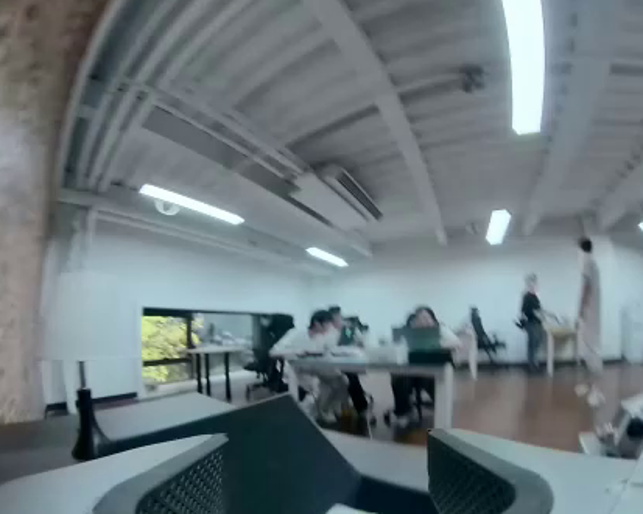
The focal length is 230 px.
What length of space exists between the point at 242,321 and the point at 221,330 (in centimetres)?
44.1

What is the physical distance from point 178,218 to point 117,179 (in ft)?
3.442

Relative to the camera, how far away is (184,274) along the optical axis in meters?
3.574

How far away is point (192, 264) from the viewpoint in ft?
12.221

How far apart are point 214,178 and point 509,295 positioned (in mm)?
4905

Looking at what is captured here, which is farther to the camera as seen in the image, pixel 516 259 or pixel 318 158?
pixel 516 259

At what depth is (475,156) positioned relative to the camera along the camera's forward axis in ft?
8.121

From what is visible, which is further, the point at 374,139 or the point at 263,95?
the point at 374,139

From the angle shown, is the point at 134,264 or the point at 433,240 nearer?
the point at 134,264

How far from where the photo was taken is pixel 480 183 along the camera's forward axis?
9.678 ft

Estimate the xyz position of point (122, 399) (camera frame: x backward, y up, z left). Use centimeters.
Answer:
(-225.9, -182.6, 282.2)

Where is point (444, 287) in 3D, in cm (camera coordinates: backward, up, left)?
(-412.9, -50.1, -232.1)

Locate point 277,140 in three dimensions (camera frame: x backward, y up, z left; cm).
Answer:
(-231.0, 117.3, 42.4)

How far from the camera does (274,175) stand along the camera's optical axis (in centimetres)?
288.3

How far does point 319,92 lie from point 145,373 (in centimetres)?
405.6

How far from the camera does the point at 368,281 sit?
15.965 ft

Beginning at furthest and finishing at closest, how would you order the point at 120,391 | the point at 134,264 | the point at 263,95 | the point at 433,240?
the point at 433,240, the point at 134,264, the point at 120,391, the point at 263,95

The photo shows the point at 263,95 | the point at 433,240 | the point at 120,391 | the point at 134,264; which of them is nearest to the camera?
the point at 263,95

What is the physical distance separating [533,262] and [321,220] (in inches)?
150.88

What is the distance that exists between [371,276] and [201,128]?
3.924 metres

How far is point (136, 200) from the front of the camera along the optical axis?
2716 mm

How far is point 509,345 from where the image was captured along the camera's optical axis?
3.210 metres

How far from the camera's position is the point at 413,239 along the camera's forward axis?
4.675 metres
